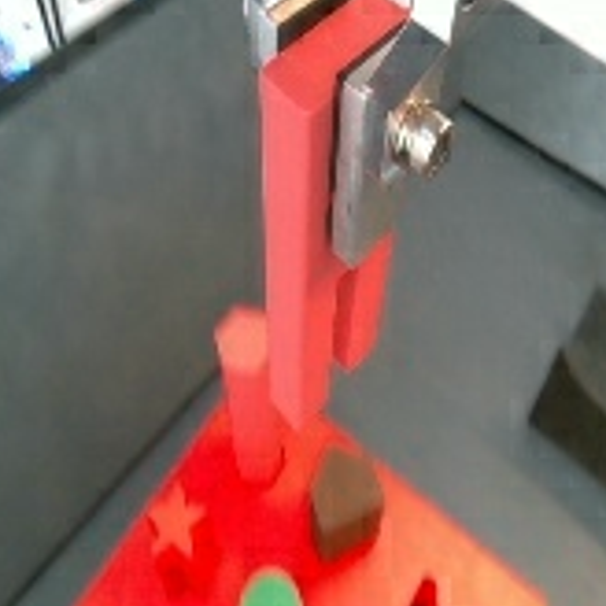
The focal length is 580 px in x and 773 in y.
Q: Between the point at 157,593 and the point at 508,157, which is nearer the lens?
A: The point at 157,593
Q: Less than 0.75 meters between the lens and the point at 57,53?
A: Yes
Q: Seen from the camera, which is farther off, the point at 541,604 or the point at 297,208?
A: The point at 541,604
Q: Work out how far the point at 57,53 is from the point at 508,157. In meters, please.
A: 0.445 meters
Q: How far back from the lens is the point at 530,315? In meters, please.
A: 0.517 meters
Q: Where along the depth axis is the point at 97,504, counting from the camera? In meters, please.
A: 0.431 meters
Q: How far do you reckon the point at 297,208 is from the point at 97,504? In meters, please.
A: 0.359 meters
